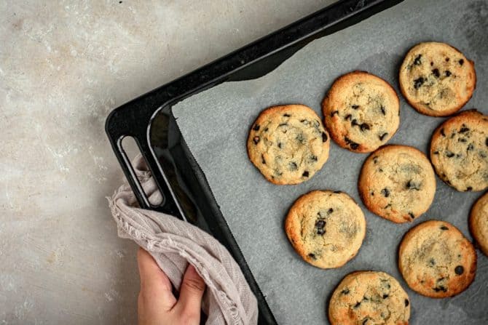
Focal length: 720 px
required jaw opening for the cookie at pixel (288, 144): 7.9 cm
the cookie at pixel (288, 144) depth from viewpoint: 69.9 cm
